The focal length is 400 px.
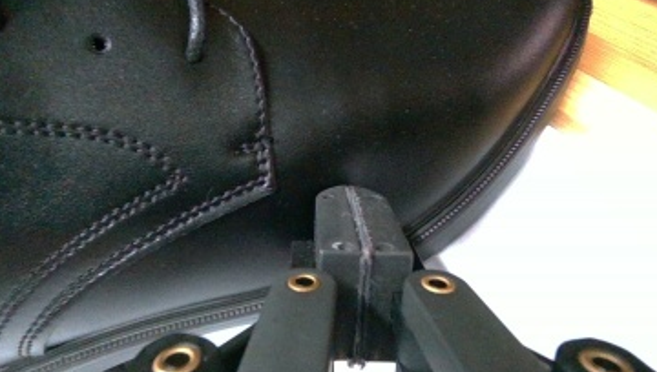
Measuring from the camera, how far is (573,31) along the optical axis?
0.16m

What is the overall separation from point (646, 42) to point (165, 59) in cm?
18.0

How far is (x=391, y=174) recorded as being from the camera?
0.11 meters

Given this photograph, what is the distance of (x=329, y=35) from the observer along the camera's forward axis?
11.8cm

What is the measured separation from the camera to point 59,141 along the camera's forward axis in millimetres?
86

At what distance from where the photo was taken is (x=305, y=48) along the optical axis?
0.373 ft

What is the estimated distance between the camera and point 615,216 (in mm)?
127

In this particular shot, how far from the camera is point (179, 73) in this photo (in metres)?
0.10

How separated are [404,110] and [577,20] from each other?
10.0cm

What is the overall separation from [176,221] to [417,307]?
0.218ft

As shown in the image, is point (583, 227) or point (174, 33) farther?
point (583, 227)

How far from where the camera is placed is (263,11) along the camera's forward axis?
10.9 cm

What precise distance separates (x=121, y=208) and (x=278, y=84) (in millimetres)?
52

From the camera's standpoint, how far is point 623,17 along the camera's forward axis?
0.17 metres

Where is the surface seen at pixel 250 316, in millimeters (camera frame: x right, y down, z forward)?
(-20, 34, 101)

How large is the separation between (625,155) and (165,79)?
0.15m

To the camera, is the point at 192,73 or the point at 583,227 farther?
the point at 583,227

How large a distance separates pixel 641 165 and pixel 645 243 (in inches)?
1.13

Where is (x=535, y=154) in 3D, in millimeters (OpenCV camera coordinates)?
(74, -11, 145)

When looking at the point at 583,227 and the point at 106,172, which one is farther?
the point at 583,227

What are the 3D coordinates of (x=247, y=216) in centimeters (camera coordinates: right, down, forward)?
(-2.2, 0.8, 10.8)
